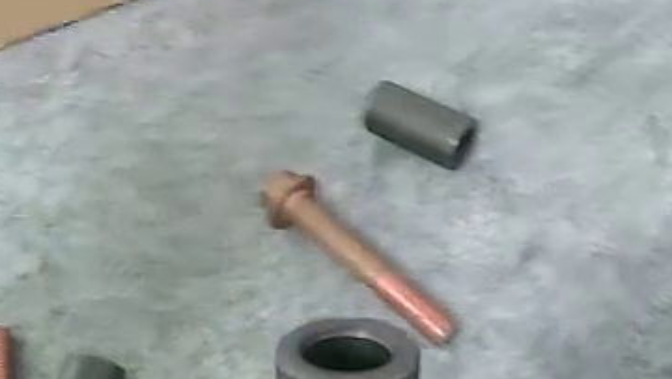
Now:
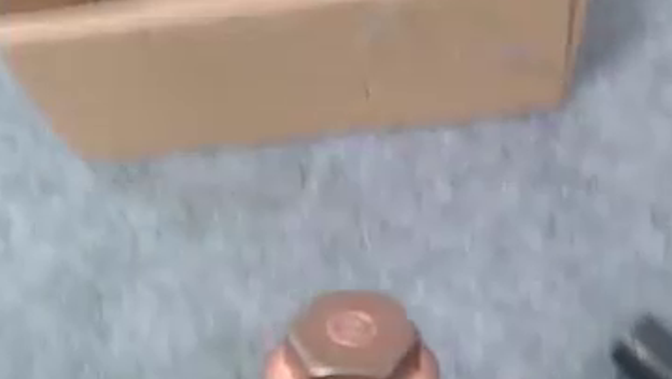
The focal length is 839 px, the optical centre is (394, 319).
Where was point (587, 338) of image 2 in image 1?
[347, 125]
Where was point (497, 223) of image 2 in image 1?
[247, 52]
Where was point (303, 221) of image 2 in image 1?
[64, 97]
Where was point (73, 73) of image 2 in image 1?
out of view
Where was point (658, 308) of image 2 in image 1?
[404, 82]
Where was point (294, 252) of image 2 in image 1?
[60, 127]
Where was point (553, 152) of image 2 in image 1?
out of view
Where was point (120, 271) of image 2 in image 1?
out of view
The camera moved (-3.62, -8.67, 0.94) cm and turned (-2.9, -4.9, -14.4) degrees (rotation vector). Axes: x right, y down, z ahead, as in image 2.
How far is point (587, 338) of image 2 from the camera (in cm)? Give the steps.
Same point in image 1: (347, 125)
Lens distortion: small
With the camera's turn undone = (347, 125) rotated by (2.9, 4.9, 14.4) degrees = (474, 83)
Parallax in y = 83 - 338 = -255 px
Pixels from centre = 83 - 319 = -236 px
Depth = (focal length * move down - pixels from centre * move ahead) / parallax = (839 * (-8.67) - (-236) * 0.94) / (-255) = (-7274.13 - (-221.84)) / (-255) = -7052.29 / (-255) = 27.7 cm
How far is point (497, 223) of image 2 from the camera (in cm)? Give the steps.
Same point in image 1: (247, 52)
Lens distortion: small
With the camera's turn undone = (247, 52) rotated by (2.9, 4.9, 14.4) degrees = (394, -13)
Parallax in y = -13 - 223 = -236 px
Pixels from centre = -13 - 319 = -332 px
Depth = (focal length * move down - pixels from centre * move ahead) / parallax = (839 * (-8.67) - (-332) * 0.94) / (-236) = (-7274.13 - (-312.08)) / (-236) = -6962.05 / (-236) = 29.5 cm
